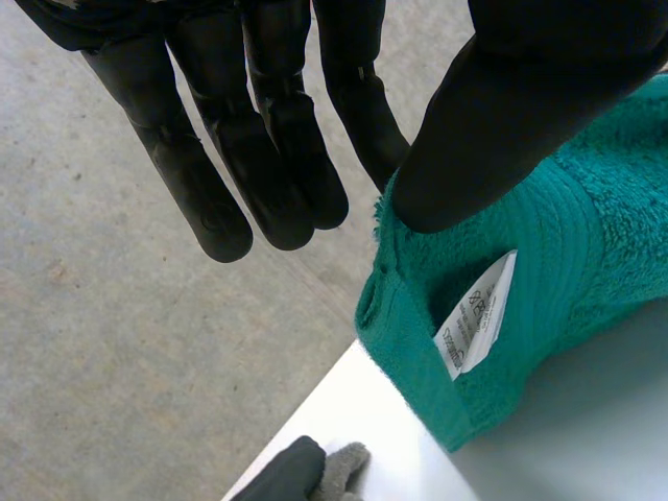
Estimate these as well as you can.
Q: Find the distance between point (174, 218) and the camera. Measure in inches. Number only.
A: 24.9
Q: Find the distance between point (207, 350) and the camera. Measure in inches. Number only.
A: 25.0
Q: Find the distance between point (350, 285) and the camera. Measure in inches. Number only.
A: 28.1
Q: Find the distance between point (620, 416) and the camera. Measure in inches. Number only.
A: 10.3
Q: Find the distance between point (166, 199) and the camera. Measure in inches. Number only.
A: 24.9
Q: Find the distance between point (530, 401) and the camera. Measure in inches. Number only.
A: 12.5
